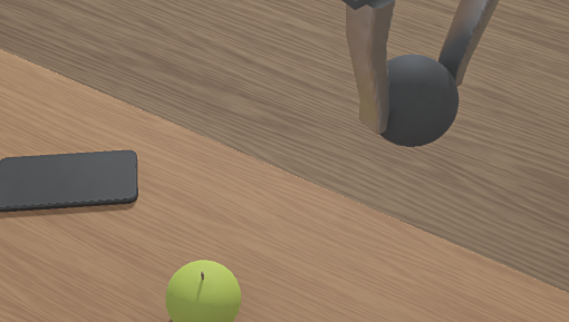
Tell me the distance from the camera to the phone @ (66,181).
~88.0 centimeters
Work out how much farther the spot at pixel (31,187) lies from the camera than the ball @ (420,100) does.
~37.3 centimeters
distance from the phone @ (66,181) to the spot at pixel (298,12)?
~126.8 centimeters
Distance of the spot at pixel (1,177) from the lens?
~87.9 centimeters
What depth does the camera see the spot at pixel (196,304) at?
~73.7 centimeters
How far does the spot at pixel (298,12) lie from the point of view of this shot?
~206.3 centimeters
How far are the spot at pixel (1,177) and the ball @ (420,100) from each other?
~53.3 centimeters
Hey, which is nearer the camera, the spot at pixel (552,50) or the spot at pixel (214,308)?
The spot at pixel (214,308)
